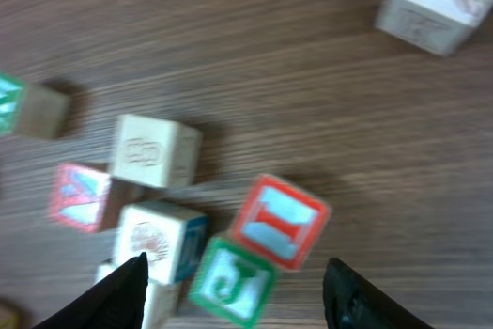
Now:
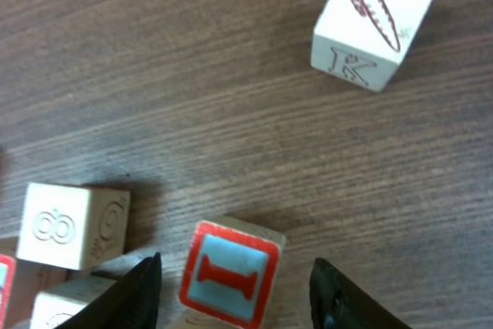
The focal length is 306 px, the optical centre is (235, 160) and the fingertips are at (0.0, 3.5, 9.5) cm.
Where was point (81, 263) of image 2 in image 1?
[165, 183]
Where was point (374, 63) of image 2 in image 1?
[449, 27]
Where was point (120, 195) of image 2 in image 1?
[196, 132]
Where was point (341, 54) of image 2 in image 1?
[416, 17]
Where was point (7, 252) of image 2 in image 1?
[101, 171]
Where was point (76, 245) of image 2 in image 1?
[162, 168]
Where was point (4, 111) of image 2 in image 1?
[89, 54]
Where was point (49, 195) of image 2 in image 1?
[141, 124]
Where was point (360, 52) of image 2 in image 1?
[437, 15]
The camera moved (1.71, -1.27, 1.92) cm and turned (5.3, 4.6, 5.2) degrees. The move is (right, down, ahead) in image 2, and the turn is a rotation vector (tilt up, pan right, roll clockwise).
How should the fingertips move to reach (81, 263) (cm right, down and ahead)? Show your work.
Match in image 1: (165, 183)
Lens distortion: small
With the camera's turn undone = (165, 183) rotated by (-5.3, -4.6, -5.2) degrees = (141, 220)
Parallax in x = 141 - 81 = 60 px
Pixels from centre = 141 - 235 = -94 px
Depth = (focal length * move right - pixels from centre * move ahead) / parallax = (306 * 1.71 - (-94) * 1.92) / 60 = (523.26 - (-180.48)) / 60 = 703.74 / 60 = 11.7 cm
Right of the camera = (x - centre x) * depth / focal length = (81 - 235) * 11.7 / 306 = -5.9 cm
Down from the camera = (y - centre y) * depth / focal length = (263 - 160) * 11.7 / 306 = 3.9 cm
From the fingertips = (right, down, depth) - fingertips = (-5.9, 3.9, 11.7) - (0.0, 3.5, 9.5) = (-5.9, 0.4, 2.2) cm
If I closed now, would that point be between the fingertips? no
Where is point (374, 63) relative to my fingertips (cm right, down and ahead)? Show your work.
Match in image 1: (449, 27)
Lens distortion: small, but the shift is too small to rely on once the turn is undone
Estimated depth ≈ 10.7 cm
Right of the camera = (x - centre x) * depth / focal length = (374 - 235) * 10.7 / 306 = 4.9 cm
Down from the camera = (y - centre y) * depth / focal length = (63 - 160) * 10.7 / 306 = -3.4 cm
From the fingertips = (right, down, depth) - fingertips = (4.9, -3.4, 10.7) - (0.0, 3.5, 9.5) = (4.9, -6.9, 1.2) cm
If I closed now, would that point be between the fingertips? no
